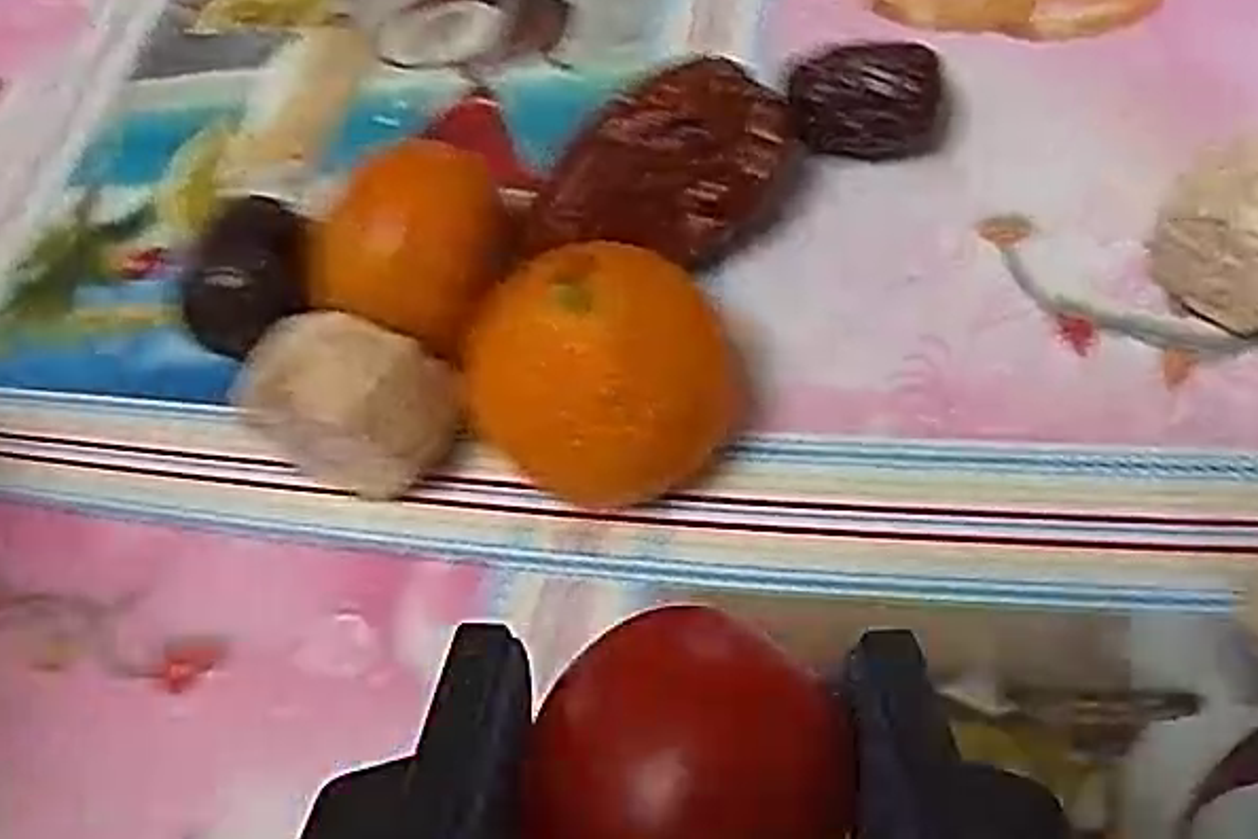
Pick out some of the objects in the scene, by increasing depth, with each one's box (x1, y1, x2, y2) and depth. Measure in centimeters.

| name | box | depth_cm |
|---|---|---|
| beige dried chunk | [235, 311, 462, 500] | 17.0 |
| red date | [525, 57, 794, 267] | 19.0 |
| dark purple fruit | [788, 42, 947, 161] | 19.8 |
| dark purple fruit | [178, 195, 311, 362] | 19.8 |

